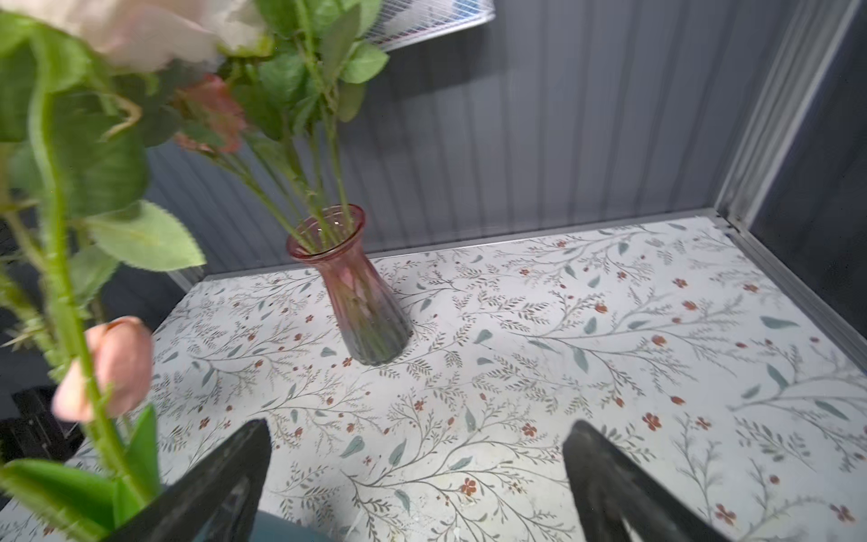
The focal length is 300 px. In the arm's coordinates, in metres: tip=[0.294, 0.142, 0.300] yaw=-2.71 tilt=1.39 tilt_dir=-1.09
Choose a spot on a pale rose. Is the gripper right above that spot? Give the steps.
Pale rose: at (118, 341)
Where the gripper would land: below the picture
Offset right in the picture ≈ -0.148 m
Offset up in the picture ≈ 0.051 m
Picture right, in the arm's axes = (cos(yaw), sin(yaw)) = (cos(-2.71), sin(-2.71)) = (-0.908, -0.418)
Picture up, in the arm's axes = (-sin(yaw), cos(yaw)) = (0.418, -0.908)
Move = offset right × picture right + offset up × picture up = -0.148 × (-0.908, -0.418) + 0.051 × (0.418, -0.908) = (0.156, 0.016) m
Goal = tip + move = (0.294, 0.142) + (0.156, 0.016) = (0.450, 0.158) m
Length of the move = √(0.156² + 0.016²) = 0.157 m
Lined up (within 0.02 m)? 0.157 ≥ 0.02, so no
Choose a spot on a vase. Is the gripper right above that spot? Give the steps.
Vase: at (375, 324)
Where the gripper would land: below the picture
Offset right in the picture ≈ -0.117 m
Offset up in the picture ≈ 0.241 m
Picture right, in the arm's axes = (cos(yaw), sin(yaw)) = (cos(-2.71), sin(-2.71)) = (-0.908, -0.418)
Picture up, in the arm's axes = (-sin(yaw), cos(yaw)) = (0.418, -0.908)
Move = offset right × picture right + offset up × picture up = -0.117 × (-0.908, -0.418) + 0.241 × (0.418, -0.908) = (0.207, -0.170) m
Goal = tip + move = (0.294, 0.142) + (0.207, -0.170) = (0.501, -0.028) m
Length of the move = √(0.207² + (-0.170)²) = 0.268 m
Lined up (within 0.02 m)? 0.268 ≥ 0.02, so no
